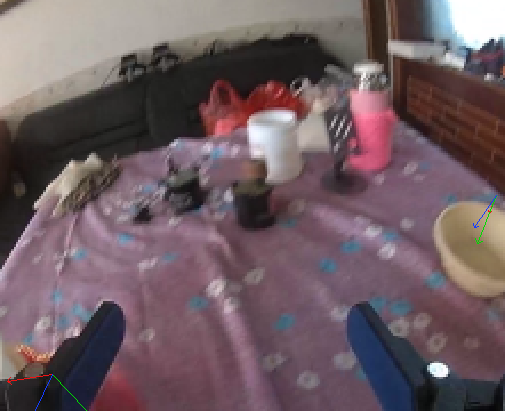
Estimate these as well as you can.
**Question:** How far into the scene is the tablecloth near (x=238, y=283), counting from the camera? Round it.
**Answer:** 35 cm

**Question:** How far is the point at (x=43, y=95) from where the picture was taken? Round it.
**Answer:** 143 cm

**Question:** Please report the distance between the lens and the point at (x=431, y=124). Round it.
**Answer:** 115 cm

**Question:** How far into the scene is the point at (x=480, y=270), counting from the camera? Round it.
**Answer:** 30 cm

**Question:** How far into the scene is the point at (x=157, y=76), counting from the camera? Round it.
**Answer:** 141 cm

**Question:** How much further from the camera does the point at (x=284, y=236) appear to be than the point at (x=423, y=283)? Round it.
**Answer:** 10 cm

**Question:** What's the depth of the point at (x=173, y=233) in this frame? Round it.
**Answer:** 45 cm

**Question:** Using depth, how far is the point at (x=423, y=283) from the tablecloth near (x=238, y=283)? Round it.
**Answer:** 22 cm

